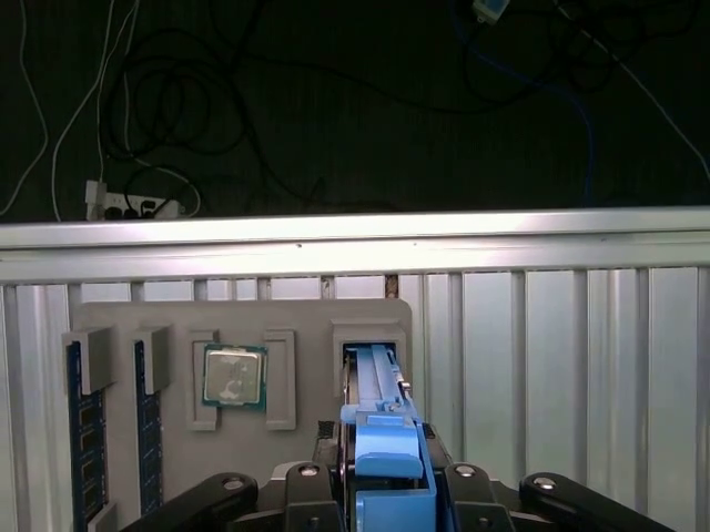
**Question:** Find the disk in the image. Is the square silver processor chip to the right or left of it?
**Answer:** Left.

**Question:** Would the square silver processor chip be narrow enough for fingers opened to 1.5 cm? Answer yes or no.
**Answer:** No.

